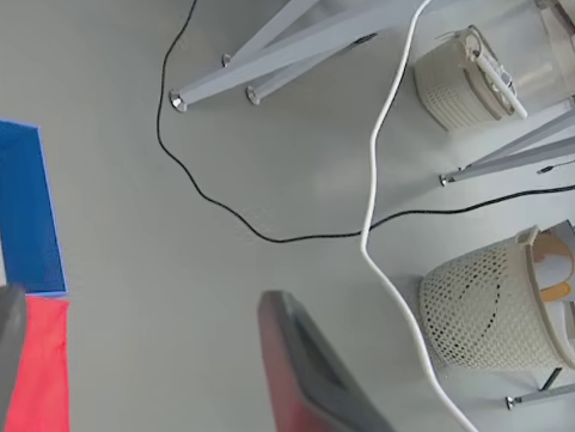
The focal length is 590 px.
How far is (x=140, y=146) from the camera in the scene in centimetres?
86.3

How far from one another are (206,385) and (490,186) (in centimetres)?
149.0

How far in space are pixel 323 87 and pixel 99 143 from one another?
0.708 meters

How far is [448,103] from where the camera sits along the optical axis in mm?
1822

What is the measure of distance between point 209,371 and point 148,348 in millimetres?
111

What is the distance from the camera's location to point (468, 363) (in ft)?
4.554

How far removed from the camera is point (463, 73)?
177.4 centimetres

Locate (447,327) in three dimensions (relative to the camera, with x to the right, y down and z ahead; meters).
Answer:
(0.325, 0.237, 1.366)

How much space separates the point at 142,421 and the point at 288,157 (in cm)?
63.2

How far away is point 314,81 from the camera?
4.537ft

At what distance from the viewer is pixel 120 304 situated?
729 millimetres

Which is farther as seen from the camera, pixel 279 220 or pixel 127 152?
pixel 279 220

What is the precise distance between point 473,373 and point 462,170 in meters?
0.594

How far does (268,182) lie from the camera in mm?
1096

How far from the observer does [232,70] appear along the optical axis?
920 millimetres

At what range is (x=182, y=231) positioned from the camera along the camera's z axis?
0.873 meters

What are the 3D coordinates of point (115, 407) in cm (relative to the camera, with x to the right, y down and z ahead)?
(-19.9, 22.9, 66.8)

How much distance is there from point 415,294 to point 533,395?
1.761ft

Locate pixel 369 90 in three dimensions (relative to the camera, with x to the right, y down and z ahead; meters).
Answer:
(0.194, -0.312, 1.606)

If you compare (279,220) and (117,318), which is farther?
(279,220)

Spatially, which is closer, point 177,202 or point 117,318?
point 117,318
